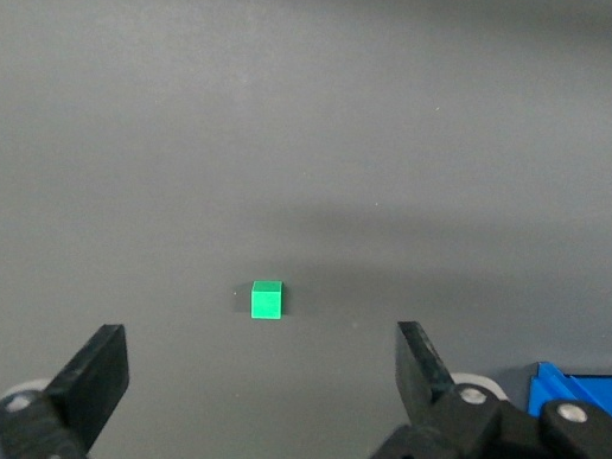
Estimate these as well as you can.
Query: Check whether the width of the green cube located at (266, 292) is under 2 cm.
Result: no
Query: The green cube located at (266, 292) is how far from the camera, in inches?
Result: 22.2 in or so.
